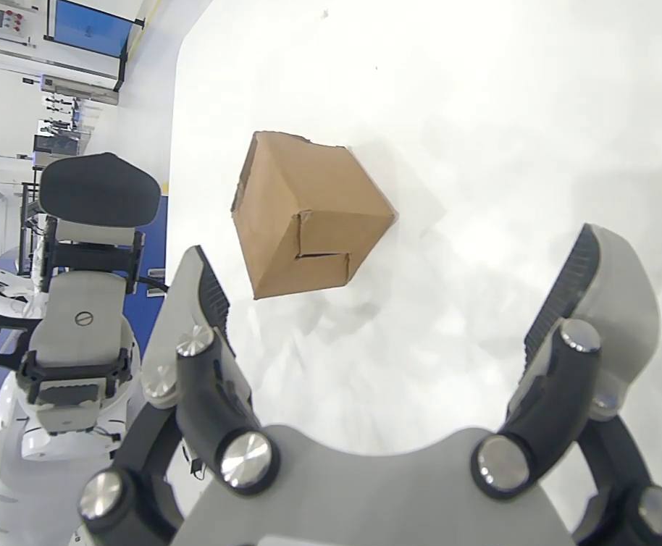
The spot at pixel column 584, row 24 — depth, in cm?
13.9 centimetres
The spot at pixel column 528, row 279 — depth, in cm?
17.3 centimetres
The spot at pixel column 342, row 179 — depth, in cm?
23.4 centimetres
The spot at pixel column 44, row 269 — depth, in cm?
20.7 centimetres
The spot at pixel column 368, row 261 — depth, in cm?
26.7 centimetres
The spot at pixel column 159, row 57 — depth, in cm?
345.6 centimetres
